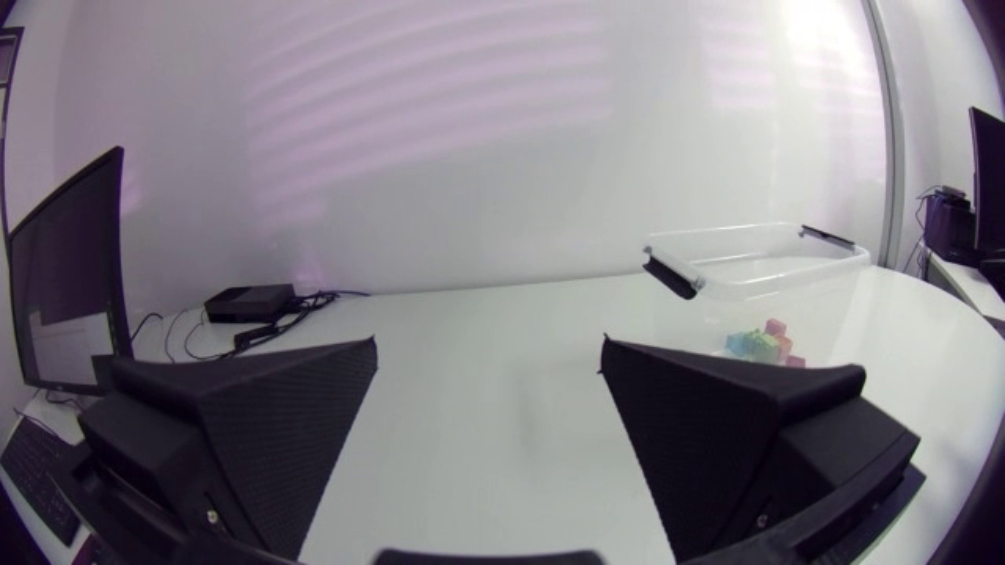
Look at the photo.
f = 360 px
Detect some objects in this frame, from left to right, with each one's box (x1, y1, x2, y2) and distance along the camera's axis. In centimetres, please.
1. black power adapter box: [204, 284, 295, 323], 68.4 cm
2. colorful toy block: [725, 333, 747, 358], 29.5 cm
3. colorful toy block: [747, 330, 779, 364], 28.1 cm

